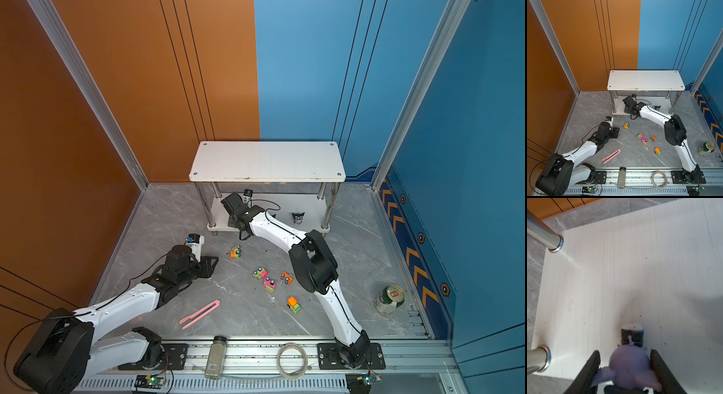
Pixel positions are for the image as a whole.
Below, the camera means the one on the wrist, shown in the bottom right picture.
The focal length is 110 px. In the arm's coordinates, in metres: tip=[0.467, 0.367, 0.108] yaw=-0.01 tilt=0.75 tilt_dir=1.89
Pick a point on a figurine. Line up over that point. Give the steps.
Figurine: at (630, 366)
Spot straight below the gripper: (623, 355)
Gap right in the image ≈ 0.009 m
Gap up in the image ≈ -0.003 m
Image right, in the arm's axes = (cos(yaw), sin(yaw)) = (cos(-0.01), sin(-0.01)) = (1.000, -0.010)
Image up, in the arm's axes = (-sin(yaw), cos(yaw)) = (0.010, 1.000)
Move = gap right × image right + gap up × image up = 0.009 × (1.000, -0.010) + (-0.003) × (0.010, 1.000) = (0.009, -0.003) m
Target = tip + move = (0.467, 0.367) + (0.009, -0.003) = (0.476, 0.364) m
Length of the move = √(0.009² + (-0.003)²) = 0.009 m
Lined up already (within 0.02 m)? 0.009 < 0.02, so yes
